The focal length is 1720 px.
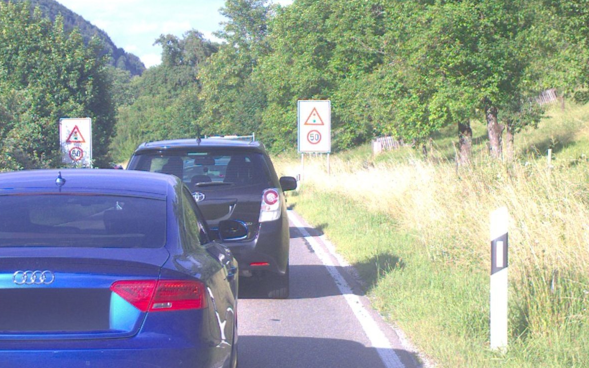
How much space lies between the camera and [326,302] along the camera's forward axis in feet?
56.1

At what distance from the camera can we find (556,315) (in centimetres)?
1278

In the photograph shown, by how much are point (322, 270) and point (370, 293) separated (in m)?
2.84

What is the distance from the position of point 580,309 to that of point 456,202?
1584 cm

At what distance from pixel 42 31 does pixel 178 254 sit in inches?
2660

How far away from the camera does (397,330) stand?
14408 millimetres

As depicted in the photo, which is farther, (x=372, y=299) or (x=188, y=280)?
(x=372, y=299)

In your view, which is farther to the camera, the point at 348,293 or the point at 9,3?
the point at 9,3

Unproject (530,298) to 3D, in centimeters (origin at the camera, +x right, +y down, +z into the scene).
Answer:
(186, 89, 1356)

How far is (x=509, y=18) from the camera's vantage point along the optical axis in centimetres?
3847

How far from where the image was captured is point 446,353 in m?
12.3

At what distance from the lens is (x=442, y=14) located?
38.9 metres

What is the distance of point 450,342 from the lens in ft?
42.1

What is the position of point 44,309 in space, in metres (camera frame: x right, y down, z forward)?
(-1.14, 0.57, 7.81)

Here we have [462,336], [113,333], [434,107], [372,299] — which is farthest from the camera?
[434,107]

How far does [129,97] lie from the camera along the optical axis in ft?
251

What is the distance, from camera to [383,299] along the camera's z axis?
17644 millimetres

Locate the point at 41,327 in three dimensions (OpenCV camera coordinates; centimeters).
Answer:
(-116, 65, 784)

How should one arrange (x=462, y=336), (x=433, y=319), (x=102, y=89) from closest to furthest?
(x=462, y=336)
(x=433, y=319)
(x=102, y=89)

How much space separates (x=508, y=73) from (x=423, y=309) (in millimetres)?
24643

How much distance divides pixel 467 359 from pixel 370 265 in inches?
395

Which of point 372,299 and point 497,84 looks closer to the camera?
point 372,299

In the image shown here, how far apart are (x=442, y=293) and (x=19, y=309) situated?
8.41m
